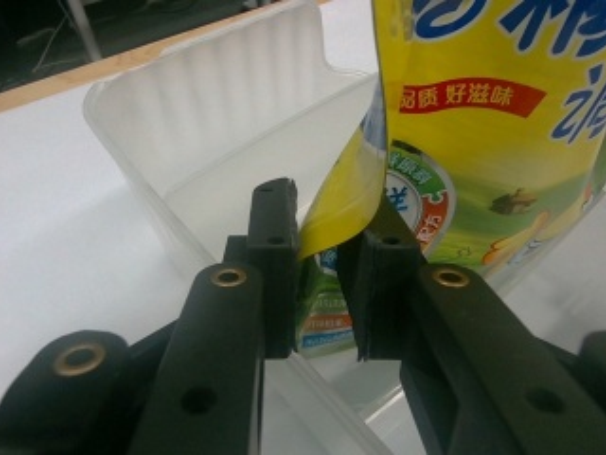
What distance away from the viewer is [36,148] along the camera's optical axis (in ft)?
0.91

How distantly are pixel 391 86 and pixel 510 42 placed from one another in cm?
2.1

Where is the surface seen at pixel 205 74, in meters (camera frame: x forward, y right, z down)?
(0.183, -0.044, -0.069)

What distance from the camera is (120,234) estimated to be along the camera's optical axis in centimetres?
22.9

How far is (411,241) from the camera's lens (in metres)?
0.08

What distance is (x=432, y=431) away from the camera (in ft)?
0.23

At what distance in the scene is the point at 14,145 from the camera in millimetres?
279

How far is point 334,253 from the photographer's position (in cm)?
10.0

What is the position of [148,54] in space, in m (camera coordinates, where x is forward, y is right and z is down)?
(0.376, -0.144, -0.162)

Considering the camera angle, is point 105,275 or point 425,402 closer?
point 425,402

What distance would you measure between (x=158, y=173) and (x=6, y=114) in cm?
20.8

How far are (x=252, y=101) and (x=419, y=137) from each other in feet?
0.46

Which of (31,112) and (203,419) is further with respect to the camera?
(31,112)

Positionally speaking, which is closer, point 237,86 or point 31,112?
point 237,86

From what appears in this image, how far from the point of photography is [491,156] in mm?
85

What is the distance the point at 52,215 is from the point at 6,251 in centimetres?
3.1

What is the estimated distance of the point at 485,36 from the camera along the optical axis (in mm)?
71
